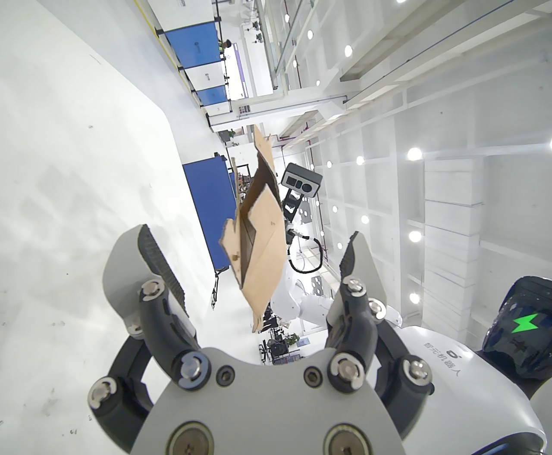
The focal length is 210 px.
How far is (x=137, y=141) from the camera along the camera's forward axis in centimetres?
41.2

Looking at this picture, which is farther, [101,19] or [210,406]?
[101,19]

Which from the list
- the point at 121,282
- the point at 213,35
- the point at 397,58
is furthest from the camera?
the point at 397,58

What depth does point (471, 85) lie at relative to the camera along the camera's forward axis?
3097 mm

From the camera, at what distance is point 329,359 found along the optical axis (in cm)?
6.3

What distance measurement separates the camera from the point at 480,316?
3.761m

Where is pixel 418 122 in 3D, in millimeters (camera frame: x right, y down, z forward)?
(3206, -2375, 4247)

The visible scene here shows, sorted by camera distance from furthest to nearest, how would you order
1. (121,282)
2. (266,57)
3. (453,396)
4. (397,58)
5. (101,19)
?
1. (266,57)
2. (397,58)
3. (101,19)
4. (453,396)
5. (121,282)

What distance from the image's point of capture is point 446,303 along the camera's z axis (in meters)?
4.330

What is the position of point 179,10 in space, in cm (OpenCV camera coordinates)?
(-135.6, -335.7, 284.6)

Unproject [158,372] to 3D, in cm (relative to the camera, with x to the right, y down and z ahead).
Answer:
(-16.4, 20.7, 29.6)

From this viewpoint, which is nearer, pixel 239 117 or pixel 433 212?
pixel 433 212

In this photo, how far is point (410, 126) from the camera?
4441 millimetres

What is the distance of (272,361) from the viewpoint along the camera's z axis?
5.817m

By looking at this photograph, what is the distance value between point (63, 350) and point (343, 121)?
25.223 ft

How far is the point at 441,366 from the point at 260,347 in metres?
6.518

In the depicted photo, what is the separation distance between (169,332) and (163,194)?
486 mm

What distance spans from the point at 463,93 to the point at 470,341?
4.846 meters

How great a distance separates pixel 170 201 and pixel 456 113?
5138 millimetres

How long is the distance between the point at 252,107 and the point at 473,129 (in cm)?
542.0

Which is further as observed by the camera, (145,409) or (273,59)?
(273,59)

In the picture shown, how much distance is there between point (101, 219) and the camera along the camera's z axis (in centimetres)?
26.3

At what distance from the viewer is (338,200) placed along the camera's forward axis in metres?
7.696
